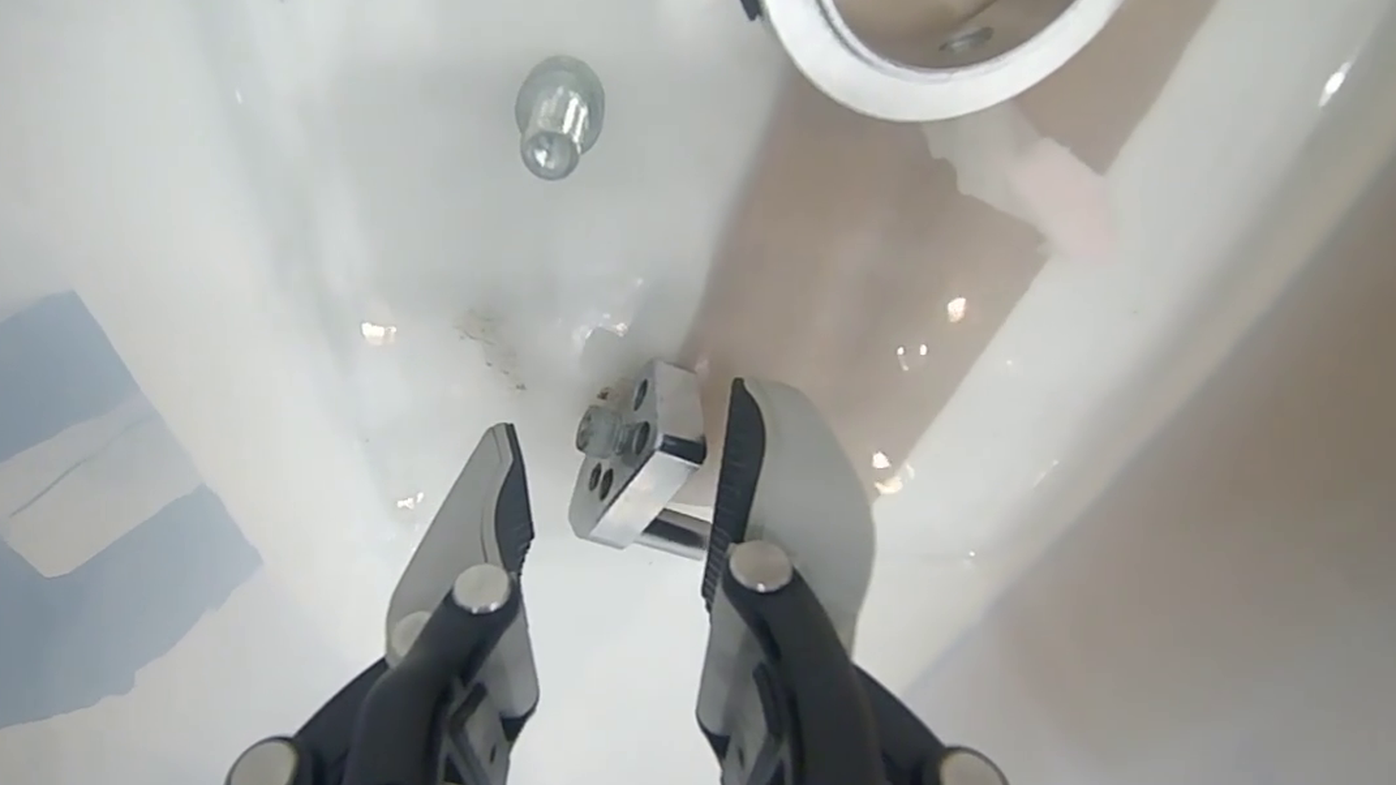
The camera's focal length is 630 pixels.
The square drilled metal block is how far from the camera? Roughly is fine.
12 centimeters.
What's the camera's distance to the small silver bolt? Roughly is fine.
9 centimeters.
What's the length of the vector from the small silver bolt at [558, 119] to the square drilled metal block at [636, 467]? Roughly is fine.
6 centimeters.
